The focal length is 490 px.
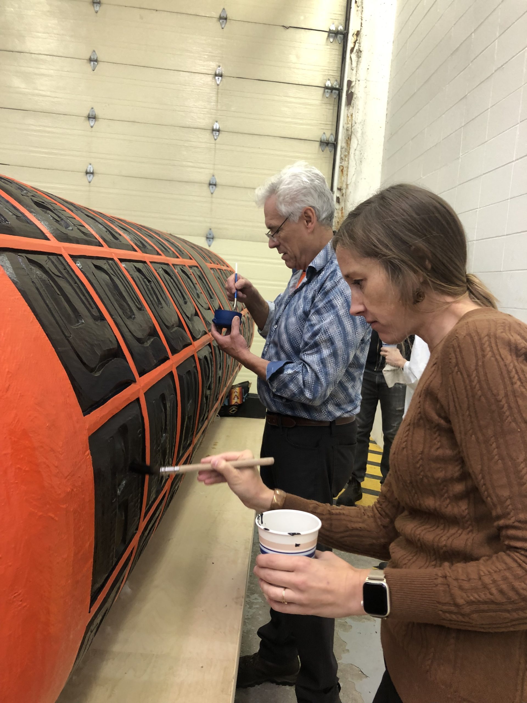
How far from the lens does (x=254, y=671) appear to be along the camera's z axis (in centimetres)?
171

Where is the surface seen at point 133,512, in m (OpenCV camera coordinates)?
(-0.26, 0.32, 0.99)

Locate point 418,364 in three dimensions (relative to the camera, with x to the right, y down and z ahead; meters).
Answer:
(0.69, 0.06, 2.18)

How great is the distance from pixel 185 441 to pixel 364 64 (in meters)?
4.55

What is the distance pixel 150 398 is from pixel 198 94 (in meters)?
4.55

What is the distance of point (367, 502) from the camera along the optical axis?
10.8 ft

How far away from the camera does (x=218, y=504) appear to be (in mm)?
1970

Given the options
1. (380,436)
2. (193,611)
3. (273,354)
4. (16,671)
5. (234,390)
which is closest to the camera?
(16,671)

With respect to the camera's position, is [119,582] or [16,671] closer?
[16,671]

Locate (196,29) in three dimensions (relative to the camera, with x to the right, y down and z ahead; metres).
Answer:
(-0.64, -3.09, 4.73)

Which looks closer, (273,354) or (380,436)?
(273,354)

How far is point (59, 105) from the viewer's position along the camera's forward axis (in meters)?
4.70

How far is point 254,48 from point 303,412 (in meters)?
4.49

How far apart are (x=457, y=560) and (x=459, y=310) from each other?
39cm

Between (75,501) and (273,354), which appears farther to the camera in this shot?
(273,354)

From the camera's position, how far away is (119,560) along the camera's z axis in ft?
3.24

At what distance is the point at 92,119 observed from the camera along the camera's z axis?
4.74 meters

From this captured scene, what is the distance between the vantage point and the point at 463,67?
300 centimetres

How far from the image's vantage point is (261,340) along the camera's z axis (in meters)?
5.10

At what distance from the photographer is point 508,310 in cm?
240

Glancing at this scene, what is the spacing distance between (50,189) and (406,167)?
3.35 meters

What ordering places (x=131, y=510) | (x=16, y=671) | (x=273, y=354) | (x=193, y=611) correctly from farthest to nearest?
(x=273, y=354) > (x=193, y=611) > (x=131, y=510) > (x=16, y=671)

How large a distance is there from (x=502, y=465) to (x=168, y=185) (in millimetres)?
4753
